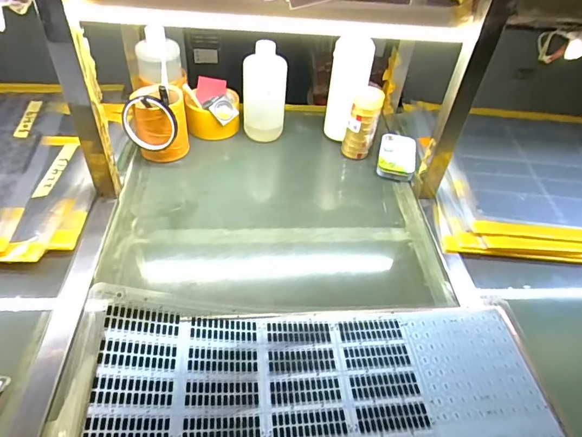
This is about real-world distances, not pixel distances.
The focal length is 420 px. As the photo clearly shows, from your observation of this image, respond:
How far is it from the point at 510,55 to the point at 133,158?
3.951 ft

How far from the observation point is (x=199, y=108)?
0.720m

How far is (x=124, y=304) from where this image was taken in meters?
0.434

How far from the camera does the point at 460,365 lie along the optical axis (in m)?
0.486

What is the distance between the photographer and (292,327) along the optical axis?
1.646ft

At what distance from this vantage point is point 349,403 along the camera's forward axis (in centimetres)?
44.8

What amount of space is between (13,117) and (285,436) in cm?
69.4

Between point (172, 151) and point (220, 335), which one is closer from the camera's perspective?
point (220, 335)

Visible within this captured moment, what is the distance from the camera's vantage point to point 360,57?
2.257 ft

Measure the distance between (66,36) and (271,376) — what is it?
43.7 cm

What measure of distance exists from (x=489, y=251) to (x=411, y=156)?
20.0 cm

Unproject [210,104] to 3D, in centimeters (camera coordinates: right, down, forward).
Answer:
(-13.7, -19.4, 72.4)

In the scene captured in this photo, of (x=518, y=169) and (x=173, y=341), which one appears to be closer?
(x=173, y=341)

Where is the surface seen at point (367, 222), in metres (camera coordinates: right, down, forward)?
(0.115, 0.006, 0.642)

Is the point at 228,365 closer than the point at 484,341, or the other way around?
the point at 228,365

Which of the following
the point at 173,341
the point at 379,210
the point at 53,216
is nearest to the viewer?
the point at 173,341

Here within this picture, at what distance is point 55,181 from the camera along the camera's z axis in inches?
24.99

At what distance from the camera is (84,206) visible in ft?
1.997

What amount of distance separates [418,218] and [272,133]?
297mm

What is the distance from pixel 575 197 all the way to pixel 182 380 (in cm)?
87.4

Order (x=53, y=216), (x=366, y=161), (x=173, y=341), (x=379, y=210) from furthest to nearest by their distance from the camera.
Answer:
(x=366, y=161) > (x=379, y=210) > (x=53, y=216) > (x=173, y=341)

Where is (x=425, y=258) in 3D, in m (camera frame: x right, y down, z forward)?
(0.190, 0.057, 0.599)

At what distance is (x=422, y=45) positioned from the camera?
0.728 meters
